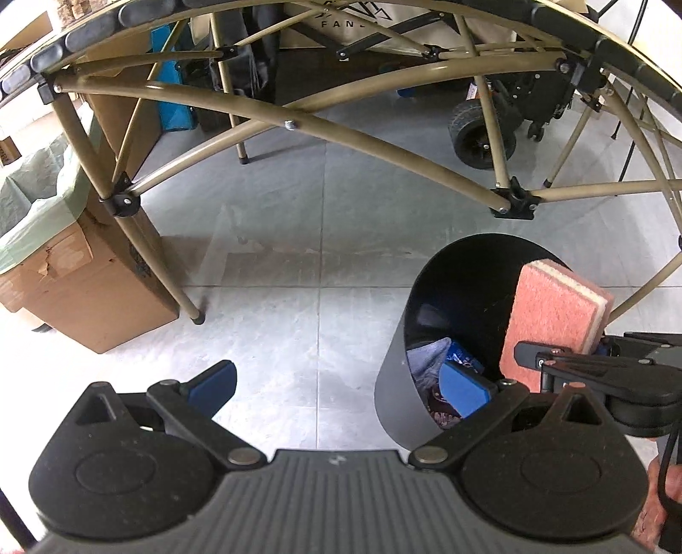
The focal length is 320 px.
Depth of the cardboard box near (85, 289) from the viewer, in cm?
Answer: It's 35.2 cm away.
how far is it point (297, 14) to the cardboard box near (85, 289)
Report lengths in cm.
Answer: Around 63.2 cm, point to point.
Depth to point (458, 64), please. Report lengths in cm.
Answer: 16.1 cm.
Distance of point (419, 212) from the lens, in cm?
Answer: 66.3 cm, roughly.
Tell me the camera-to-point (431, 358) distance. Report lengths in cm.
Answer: 47.8 cm or so.
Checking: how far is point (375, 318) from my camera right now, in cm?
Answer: 54.5 cm or so.
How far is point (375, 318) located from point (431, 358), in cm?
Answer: 12.1 cm
